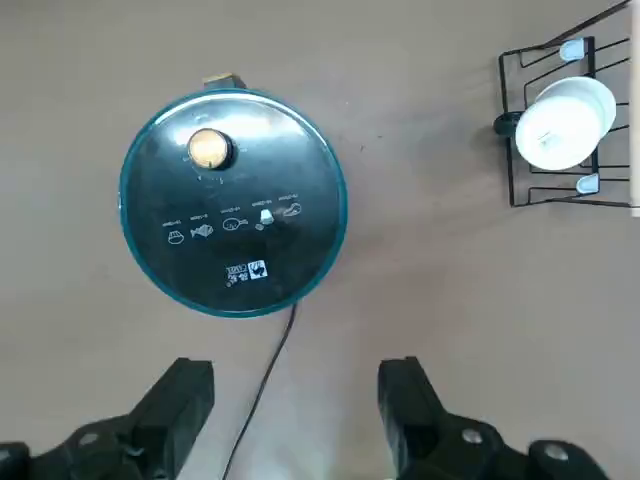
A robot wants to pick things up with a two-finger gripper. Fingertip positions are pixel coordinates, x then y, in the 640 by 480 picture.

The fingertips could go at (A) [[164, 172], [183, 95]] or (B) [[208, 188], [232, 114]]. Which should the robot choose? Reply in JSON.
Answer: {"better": "B", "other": "misses"}

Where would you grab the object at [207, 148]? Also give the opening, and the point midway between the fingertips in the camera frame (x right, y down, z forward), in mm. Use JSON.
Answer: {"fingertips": [[209, 182], [218, 117]], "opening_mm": 56, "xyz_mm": [-95, -82, 336]}

